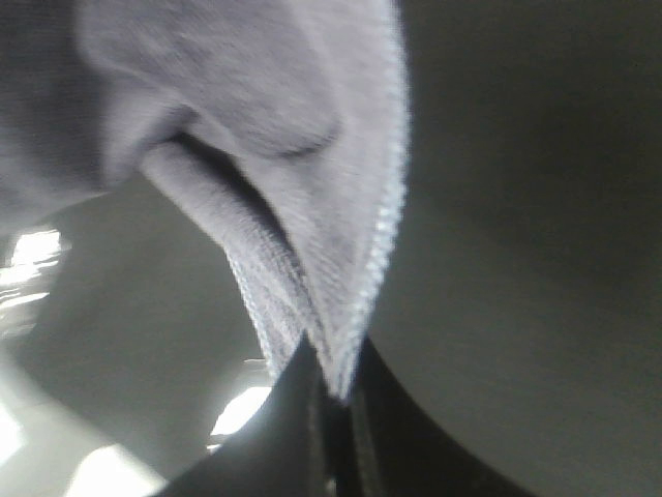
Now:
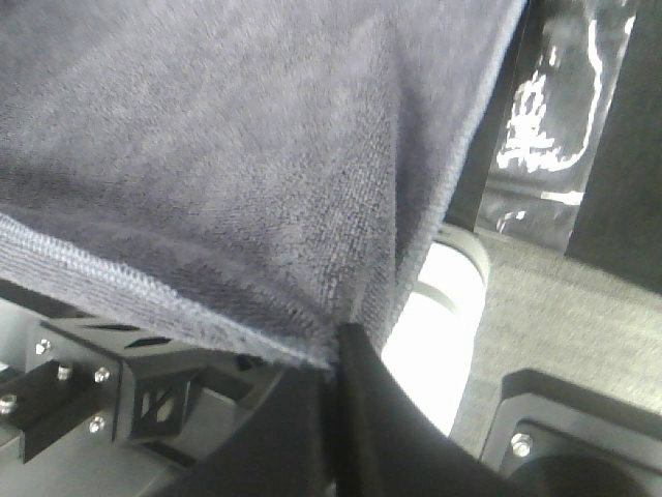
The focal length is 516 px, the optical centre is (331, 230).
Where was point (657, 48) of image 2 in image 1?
out of view
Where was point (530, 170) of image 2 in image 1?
out of view
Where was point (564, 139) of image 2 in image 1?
out of view
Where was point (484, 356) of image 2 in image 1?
out of view
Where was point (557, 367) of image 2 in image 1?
out of view
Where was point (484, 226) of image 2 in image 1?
out of view
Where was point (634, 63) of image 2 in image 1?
out of view
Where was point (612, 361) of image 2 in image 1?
out of view
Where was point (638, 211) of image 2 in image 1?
out of view
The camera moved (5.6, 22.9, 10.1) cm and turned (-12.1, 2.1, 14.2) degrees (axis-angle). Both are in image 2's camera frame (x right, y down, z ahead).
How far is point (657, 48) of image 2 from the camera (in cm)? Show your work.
Match in image 1: out of view, so can't triangulate
Estimated depth ~ 22.3 cm
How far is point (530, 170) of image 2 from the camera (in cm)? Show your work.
Match in image 1: out of view, so can't triangulate
Estimated depth ~ 25.1 cm
